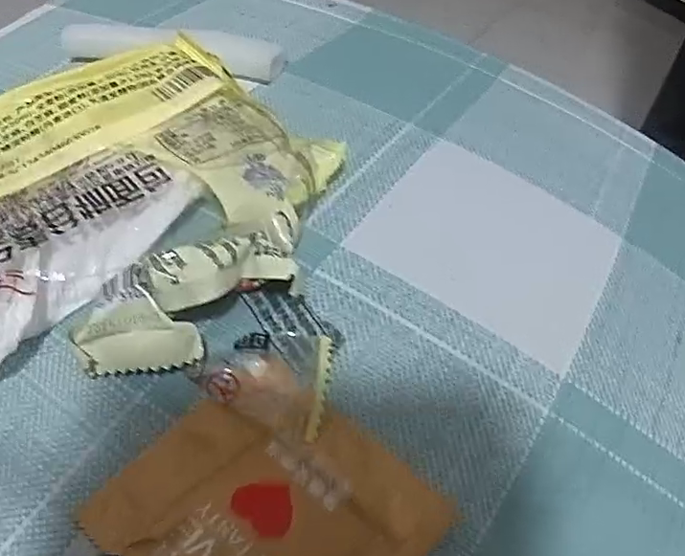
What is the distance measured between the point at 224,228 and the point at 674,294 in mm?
145

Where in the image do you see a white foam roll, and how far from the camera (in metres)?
(235, 54), 0.217 metres

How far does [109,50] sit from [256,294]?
14.6cm

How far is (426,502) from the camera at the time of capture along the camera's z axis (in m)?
0.122

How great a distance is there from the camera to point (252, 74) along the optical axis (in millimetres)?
218

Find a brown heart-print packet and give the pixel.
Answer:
(267,531)

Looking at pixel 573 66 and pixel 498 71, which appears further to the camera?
pixel 573 66

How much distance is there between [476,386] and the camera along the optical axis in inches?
5.70

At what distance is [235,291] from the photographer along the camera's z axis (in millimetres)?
151

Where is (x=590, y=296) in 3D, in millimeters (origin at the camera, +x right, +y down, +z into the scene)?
(76, 2, 170)

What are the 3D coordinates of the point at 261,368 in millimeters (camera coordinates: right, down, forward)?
(-19, 21, 138)

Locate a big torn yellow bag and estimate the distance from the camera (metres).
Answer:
(105, 158), 0.161 metres

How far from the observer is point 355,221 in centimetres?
17.7

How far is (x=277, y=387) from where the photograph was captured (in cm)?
13.5

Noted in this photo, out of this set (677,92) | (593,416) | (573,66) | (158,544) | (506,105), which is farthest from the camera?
(573,66)

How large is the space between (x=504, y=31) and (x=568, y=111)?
122.4cm

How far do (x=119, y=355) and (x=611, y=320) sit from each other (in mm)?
138

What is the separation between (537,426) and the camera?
0.457 ft

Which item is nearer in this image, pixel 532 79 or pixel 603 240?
pixel 603 240

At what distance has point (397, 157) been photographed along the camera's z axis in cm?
19.9
